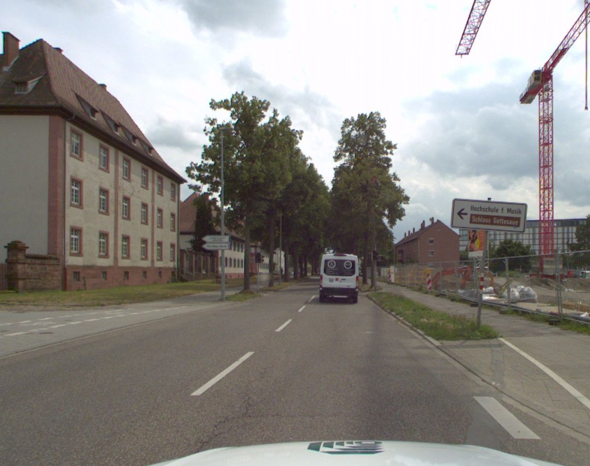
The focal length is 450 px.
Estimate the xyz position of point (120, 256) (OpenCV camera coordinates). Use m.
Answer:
(-14.20, 2.02, 39.13)

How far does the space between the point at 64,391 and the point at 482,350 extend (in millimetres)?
7095

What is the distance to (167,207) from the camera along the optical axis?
164ft

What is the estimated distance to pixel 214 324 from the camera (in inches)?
525

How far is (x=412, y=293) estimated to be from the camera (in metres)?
29.2

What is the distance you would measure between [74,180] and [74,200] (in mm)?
1326

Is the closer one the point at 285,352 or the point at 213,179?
the point at 285,352

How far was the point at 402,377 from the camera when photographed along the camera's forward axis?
6.42m

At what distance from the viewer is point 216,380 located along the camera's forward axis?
6321 mm

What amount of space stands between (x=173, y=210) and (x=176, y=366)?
151 ft

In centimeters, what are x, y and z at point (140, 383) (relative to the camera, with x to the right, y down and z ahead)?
(-209, 206, 635)

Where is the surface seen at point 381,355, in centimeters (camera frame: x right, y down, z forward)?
(166, 227, 826)

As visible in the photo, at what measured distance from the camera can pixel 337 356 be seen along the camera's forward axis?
804 cm

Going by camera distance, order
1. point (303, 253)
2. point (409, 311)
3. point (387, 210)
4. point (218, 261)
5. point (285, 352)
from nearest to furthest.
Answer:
point (285, 352)
point (409, 311)
point (387, 210)
point (218, 261)
point (303, 253)

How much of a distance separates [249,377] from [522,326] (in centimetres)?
861

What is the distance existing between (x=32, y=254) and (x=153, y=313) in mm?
17976

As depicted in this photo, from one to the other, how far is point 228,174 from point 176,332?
15.8m

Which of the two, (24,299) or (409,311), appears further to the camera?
(24,299)

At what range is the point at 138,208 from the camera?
141 feet

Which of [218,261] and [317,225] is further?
[218,261]

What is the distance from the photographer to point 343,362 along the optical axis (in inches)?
299

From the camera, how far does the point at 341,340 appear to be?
10071 millimetres

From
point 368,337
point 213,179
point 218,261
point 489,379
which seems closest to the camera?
point 489,379
